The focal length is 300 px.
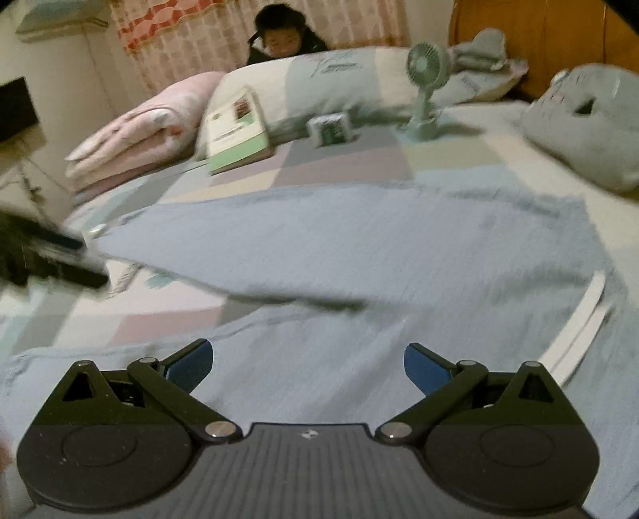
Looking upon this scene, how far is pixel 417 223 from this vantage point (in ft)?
1.079

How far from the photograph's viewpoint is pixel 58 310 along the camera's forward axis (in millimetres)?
422

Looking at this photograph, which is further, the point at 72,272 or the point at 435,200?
the point at 435,200

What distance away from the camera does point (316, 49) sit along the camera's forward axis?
97.4cm

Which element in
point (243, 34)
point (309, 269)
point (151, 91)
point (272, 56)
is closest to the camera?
point (309, 269)

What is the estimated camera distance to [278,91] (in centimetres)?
67.2

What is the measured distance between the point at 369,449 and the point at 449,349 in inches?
6.92

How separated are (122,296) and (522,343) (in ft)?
1.637

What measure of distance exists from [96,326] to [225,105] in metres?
0.678

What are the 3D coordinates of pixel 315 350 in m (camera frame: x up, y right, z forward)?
(-0.061, 0.003, 0.236)

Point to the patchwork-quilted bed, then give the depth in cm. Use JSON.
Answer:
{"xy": [360, 160], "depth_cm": 50.3}

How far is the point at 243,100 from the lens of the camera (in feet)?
2.274

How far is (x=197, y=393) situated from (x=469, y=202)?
371 mm

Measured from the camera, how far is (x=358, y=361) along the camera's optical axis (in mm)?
216

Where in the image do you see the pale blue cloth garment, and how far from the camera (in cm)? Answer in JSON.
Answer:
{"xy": [340, 248], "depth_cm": 33.1}

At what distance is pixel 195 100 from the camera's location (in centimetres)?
86.1

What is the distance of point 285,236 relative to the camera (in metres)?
0.381

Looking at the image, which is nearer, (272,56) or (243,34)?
(272,56)

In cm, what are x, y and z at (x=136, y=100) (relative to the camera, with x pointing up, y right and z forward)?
(164.3, -164.3, 208.5)
